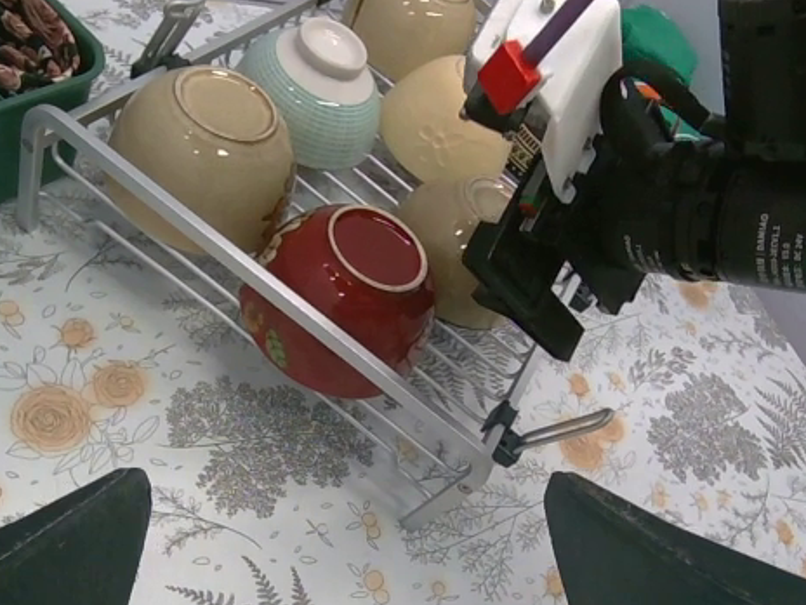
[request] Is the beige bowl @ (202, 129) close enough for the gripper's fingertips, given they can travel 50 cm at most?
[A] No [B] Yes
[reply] [B] Yes
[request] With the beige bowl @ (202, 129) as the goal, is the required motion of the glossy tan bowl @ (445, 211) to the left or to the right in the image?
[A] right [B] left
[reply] [B] left
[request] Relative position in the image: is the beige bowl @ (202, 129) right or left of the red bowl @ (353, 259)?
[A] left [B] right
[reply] [A] left
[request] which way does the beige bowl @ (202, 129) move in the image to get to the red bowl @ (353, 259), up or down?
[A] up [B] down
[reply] [B] down
